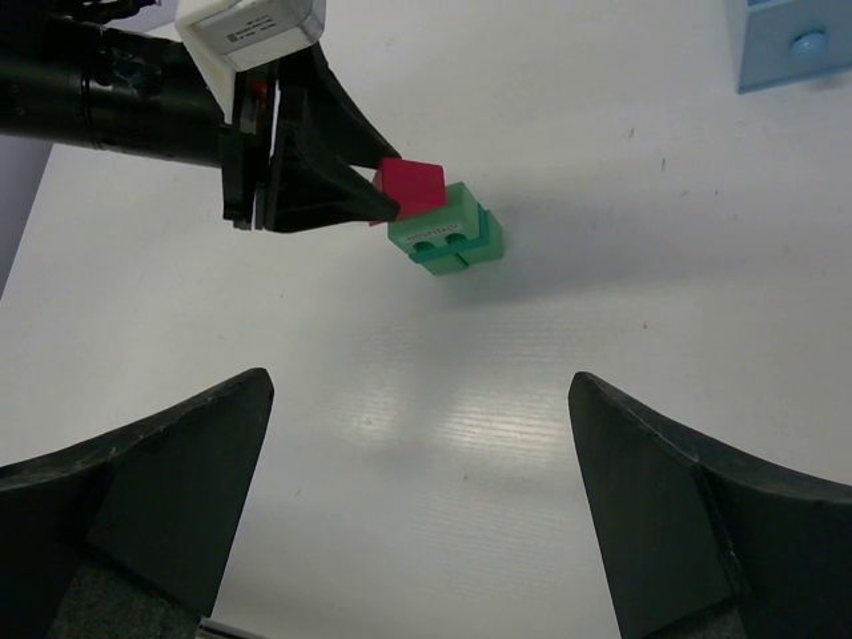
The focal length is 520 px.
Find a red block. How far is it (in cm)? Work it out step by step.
Location: (412, 183)
Opposite edges: (405, 160), (420, 212)
Size in pixels = √((420 - 405)² + (212 - 160)²) = 54 px
Physical size ≈ 3.5 cm
Depth = focal length · physical size / size in pixels = 520 · 3.5 / 54 = 33.7 cm
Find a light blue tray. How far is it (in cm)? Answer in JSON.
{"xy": [791, 47], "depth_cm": 32.5}
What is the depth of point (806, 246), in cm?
32.3
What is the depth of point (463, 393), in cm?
39.0
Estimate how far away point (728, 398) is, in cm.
31.8
